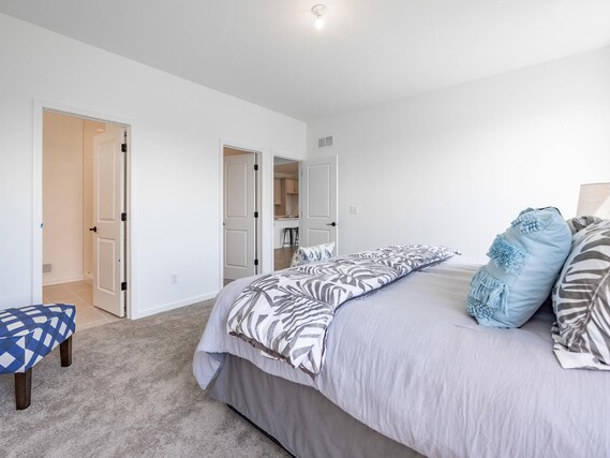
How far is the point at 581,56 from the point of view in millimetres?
3175

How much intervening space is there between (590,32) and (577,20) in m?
0.31

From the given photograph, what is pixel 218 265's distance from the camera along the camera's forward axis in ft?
13.3

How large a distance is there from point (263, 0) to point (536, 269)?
2.42 m

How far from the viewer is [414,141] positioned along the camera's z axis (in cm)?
421

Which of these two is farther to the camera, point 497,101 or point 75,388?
point 497,101

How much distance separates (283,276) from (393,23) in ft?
7.60

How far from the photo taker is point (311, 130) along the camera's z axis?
208 inches

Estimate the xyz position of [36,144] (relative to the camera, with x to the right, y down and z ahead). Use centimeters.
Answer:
(-224, -70, 254)

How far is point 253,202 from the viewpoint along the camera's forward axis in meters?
4.73

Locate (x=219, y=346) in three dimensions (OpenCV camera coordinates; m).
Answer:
(-0.45, 0.61, 1.62)

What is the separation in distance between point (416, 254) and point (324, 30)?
2.02 m

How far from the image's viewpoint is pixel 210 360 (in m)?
1.71

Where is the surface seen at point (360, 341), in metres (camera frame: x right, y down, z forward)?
(0.20, 0.40, 1.14)

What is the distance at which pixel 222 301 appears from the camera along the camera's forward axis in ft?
5.36

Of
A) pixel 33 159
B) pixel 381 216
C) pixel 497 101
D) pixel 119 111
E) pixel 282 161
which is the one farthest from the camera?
pixel 282 161

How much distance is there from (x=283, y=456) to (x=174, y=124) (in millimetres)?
3341

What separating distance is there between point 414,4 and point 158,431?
126 inches

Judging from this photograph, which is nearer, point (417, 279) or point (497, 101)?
point (417, 279)

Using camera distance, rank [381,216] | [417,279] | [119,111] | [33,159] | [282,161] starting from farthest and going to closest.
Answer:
1. [282,161]
2. [381,216]
3. [119,111]
4. [33,159]
5. [417,279]

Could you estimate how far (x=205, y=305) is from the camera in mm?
3683

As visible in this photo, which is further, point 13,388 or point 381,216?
point 381,216

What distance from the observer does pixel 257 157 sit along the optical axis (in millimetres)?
4672
